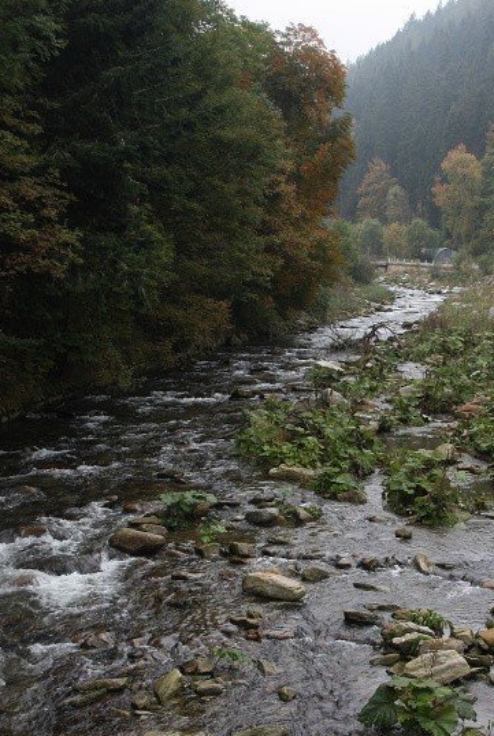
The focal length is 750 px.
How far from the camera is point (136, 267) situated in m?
15.8

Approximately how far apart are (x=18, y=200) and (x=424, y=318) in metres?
20.1

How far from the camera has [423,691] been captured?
523 centimetres

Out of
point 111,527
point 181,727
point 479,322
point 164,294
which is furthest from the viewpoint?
point 479,322

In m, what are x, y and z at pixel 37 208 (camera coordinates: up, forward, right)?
(2.89, 13.97, -3.79)

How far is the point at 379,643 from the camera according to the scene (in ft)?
20.9

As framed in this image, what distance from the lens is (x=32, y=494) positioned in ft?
34.7

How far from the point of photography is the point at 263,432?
12.9 metres

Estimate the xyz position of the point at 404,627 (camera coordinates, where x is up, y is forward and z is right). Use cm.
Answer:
(-228, 642, 138)

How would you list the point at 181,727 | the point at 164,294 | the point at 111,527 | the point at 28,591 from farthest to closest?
the point at 164,294, the point at 111,527, the point at 28,591, the point at 181,727

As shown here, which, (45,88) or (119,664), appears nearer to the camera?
(119,664)

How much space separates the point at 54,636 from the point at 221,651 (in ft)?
5.04

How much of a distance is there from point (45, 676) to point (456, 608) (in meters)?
3.74

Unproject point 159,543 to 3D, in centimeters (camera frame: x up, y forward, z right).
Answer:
(-205, 870, -102)

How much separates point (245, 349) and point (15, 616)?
20386mm

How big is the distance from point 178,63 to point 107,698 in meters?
15.9

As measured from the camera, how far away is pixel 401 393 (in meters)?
16.6

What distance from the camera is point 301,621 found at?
6876mm

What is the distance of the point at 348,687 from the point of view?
18.8 ft

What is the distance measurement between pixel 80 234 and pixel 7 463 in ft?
15.5

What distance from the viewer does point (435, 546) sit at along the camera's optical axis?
8602 mm

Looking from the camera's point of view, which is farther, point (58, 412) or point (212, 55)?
point (212, 55)

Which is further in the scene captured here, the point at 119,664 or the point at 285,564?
the point at 285,564
